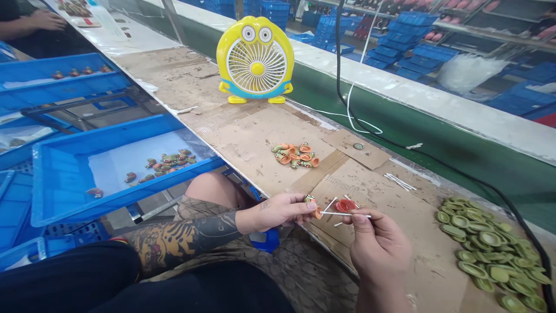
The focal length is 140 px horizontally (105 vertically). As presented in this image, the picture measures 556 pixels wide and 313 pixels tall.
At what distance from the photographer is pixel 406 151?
0.502 metres

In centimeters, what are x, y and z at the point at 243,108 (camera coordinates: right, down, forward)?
(-13.2, -24.4, 51.8)

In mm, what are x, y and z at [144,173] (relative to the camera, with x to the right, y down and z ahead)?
(-577, 97, 550)

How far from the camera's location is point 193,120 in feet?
1.496

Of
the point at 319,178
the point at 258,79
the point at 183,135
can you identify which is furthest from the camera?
the point at 183,135

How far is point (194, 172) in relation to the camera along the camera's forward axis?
52.3cm

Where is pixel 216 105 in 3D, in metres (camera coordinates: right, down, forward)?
(-0.240, -0.260, 0.513)

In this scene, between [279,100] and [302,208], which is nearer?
[302,208]

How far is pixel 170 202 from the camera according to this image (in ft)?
1.643

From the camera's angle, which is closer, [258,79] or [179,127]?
[258,79]

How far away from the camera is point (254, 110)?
0.517 metres

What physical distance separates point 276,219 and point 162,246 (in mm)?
201

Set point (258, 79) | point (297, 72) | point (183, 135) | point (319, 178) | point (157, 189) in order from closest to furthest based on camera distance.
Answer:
point (319, 178), point (258, 79), point (157, 189), point (183, 135), point (297, 72)

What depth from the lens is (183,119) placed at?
0.455 metres

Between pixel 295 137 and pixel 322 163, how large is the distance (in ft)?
0.462

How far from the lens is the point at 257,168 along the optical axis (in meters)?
0.375

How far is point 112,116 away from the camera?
51.75 inches

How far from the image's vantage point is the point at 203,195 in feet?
1.309

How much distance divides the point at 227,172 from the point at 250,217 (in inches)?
15.10

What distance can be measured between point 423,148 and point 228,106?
0.747 metres

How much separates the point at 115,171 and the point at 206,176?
0.481m

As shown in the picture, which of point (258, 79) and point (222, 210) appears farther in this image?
point (258, 79)

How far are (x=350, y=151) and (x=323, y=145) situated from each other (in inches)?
3.44
